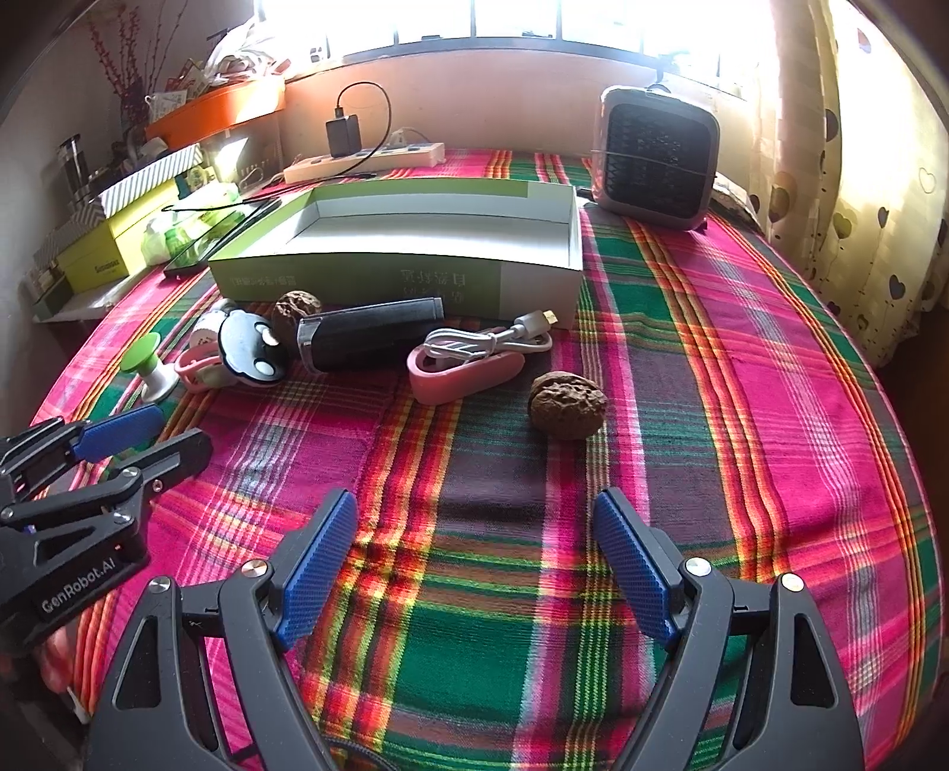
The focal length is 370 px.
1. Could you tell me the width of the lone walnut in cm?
about 2.9 cm
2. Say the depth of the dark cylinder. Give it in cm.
about 15.1 cm
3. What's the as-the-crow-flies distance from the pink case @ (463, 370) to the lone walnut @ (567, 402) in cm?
about 4.3 cm
